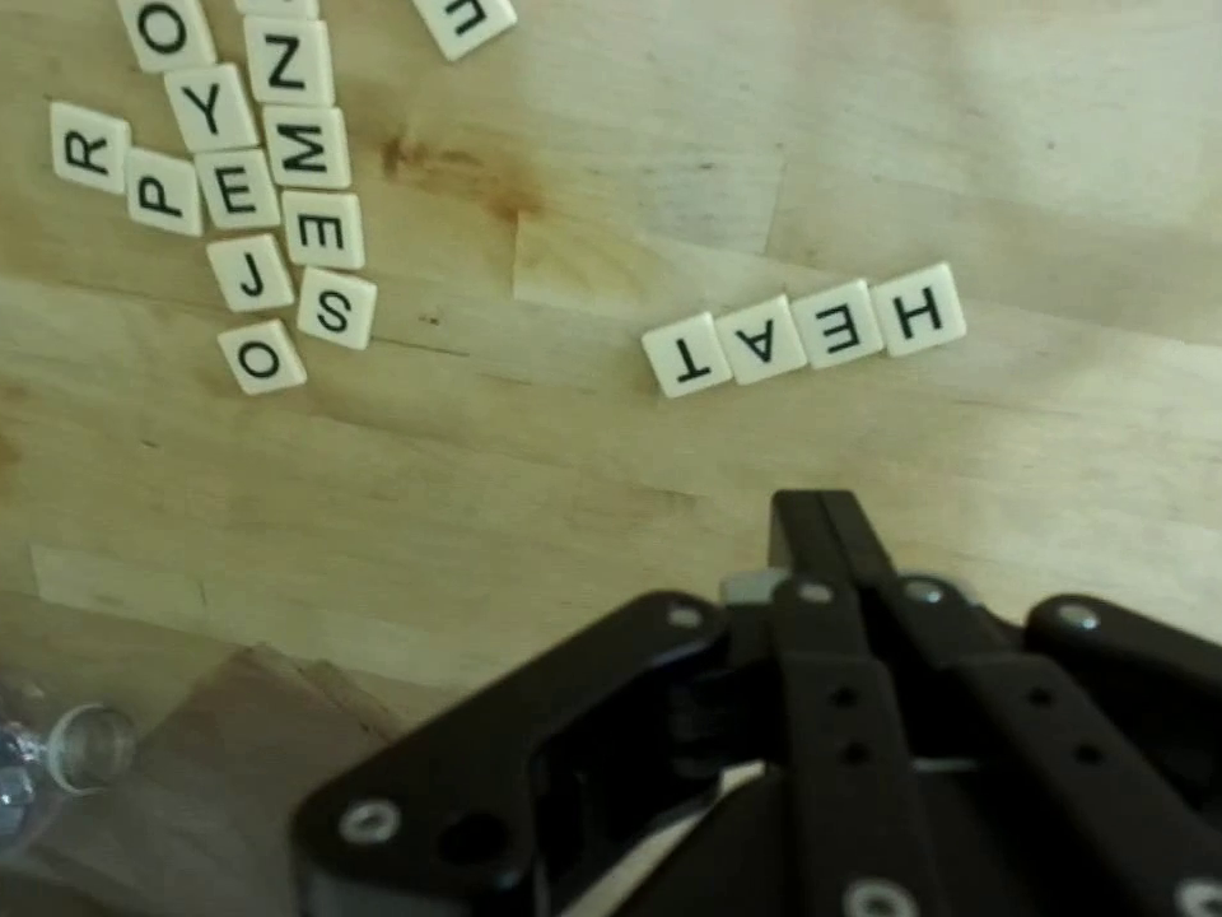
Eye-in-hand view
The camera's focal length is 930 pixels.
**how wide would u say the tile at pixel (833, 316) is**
I'd estimate 19 mm.

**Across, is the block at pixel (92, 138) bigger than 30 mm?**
Nope.

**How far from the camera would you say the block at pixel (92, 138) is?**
About 231 mm from the camera.

